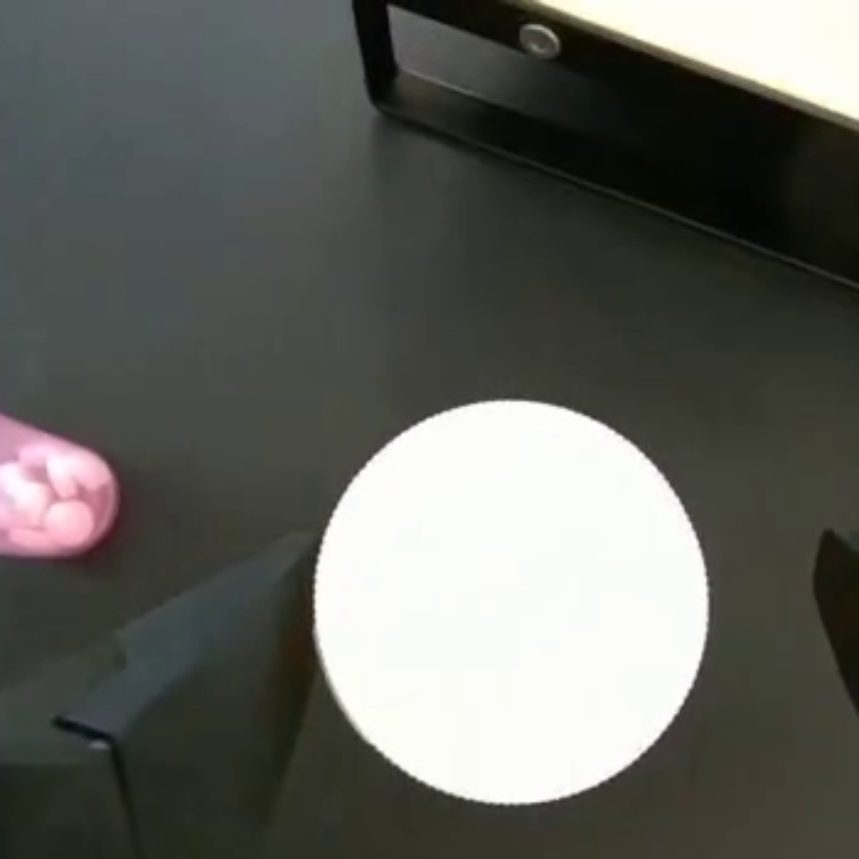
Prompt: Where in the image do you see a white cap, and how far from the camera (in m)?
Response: (x=508, y=599), 0.086 metres

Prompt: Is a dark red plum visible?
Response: No

